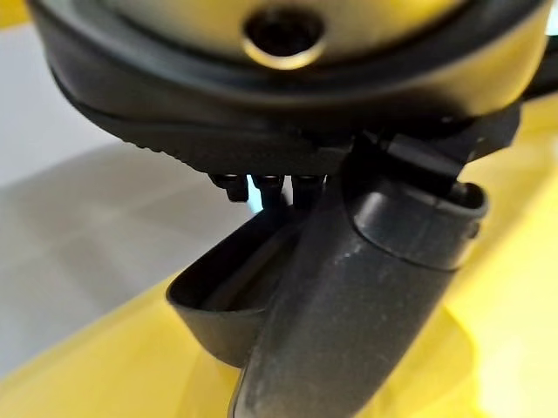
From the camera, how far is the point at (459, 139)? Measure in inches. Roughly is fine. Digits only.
2
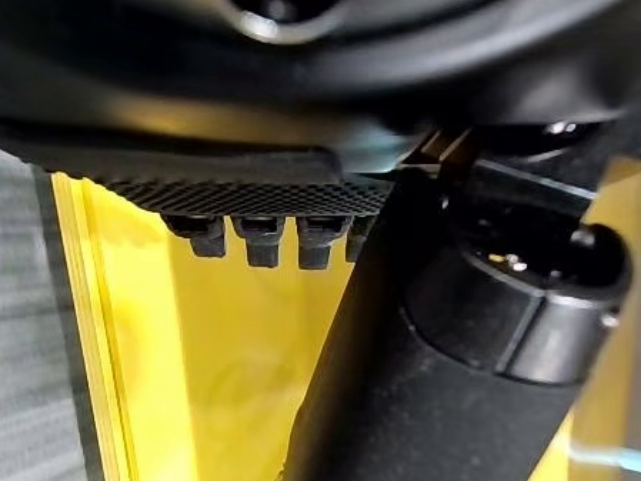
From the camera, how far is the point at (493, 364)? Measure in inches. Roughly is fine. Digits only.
3
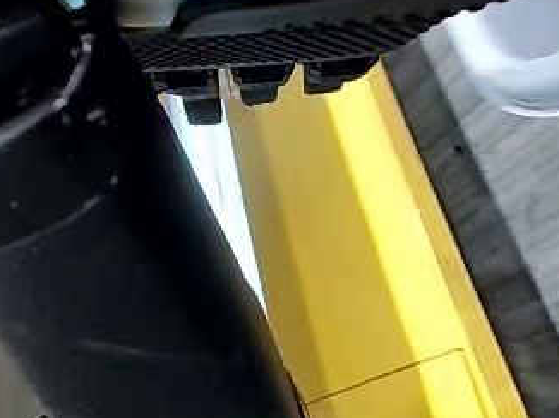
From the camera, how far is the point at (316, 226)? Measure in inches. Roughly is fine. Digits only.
36
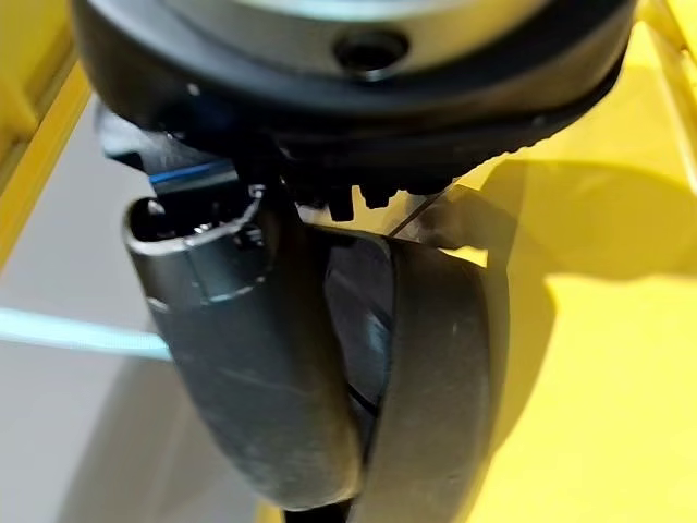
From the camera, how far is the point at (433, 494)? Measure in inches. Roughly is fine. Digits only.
5
